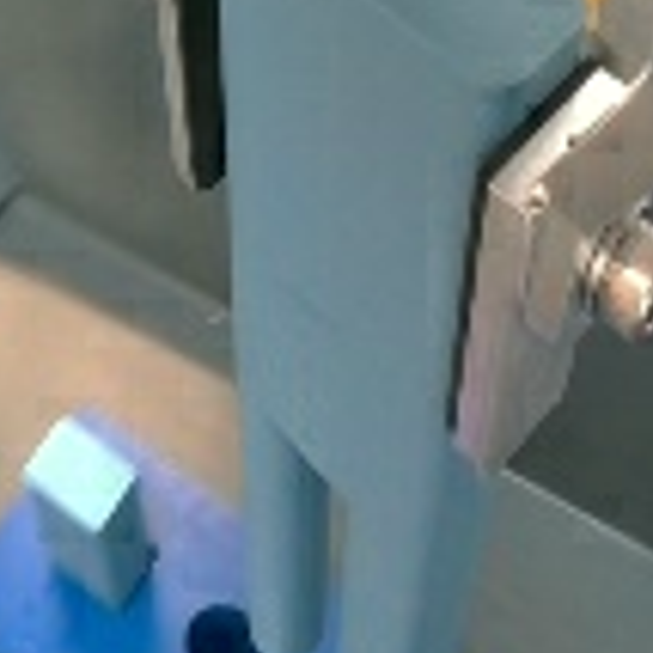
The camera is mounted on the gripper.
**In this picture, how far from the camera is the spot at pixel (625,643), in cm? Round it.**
46 cm.

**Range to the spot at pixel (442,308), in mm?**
129 mm.

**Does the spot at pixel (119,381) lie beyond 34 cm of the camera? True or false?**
True.

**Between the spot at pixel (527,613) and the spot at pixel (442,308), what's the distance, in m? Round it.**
0.36 m.

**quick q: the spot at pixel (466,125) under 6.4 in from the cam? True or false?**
True.

